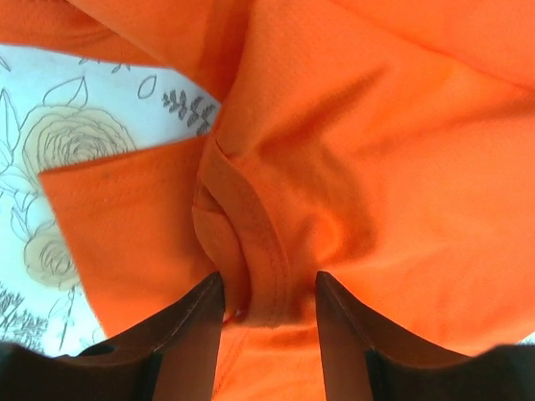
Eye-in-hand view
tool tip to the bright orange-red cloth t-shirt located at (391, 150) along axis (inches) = 1
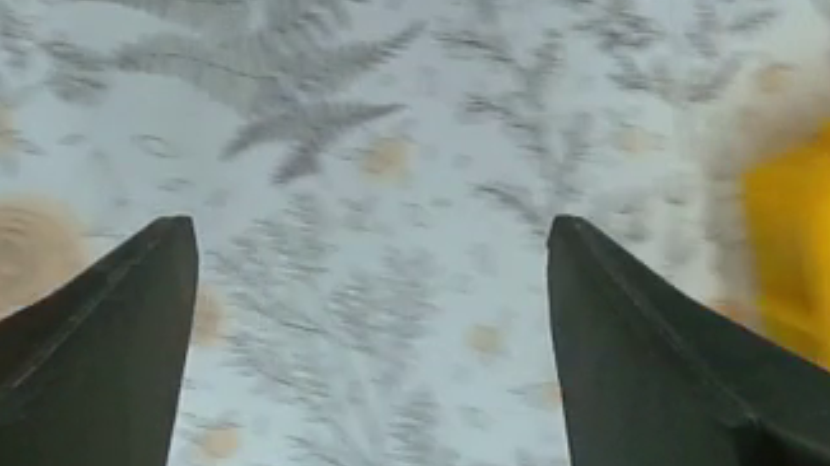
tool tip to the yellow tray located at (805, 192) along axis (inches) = 5
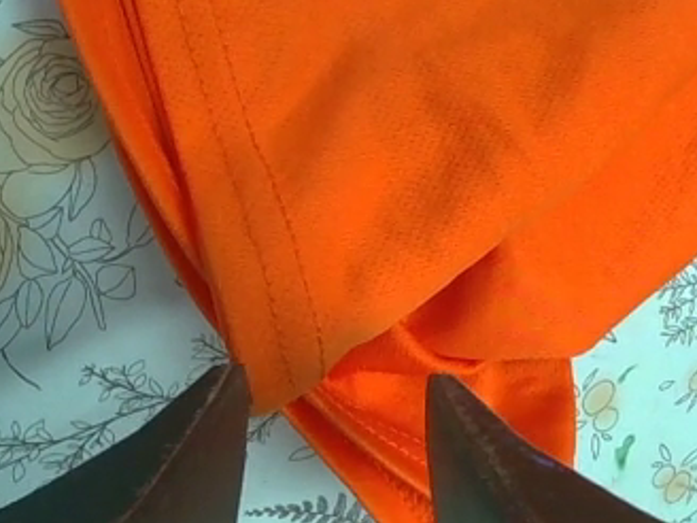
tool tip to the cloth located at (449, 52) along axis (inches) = 3
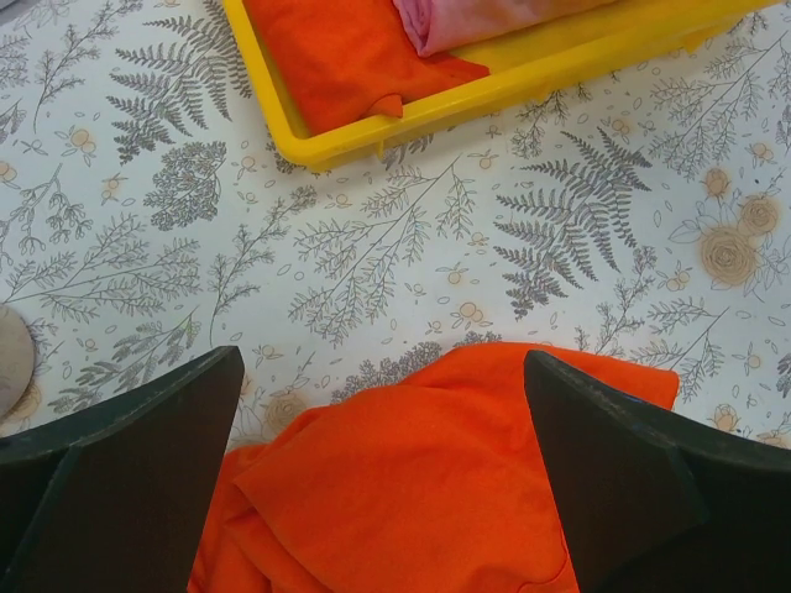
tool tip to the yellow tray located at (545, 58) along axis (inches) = 9
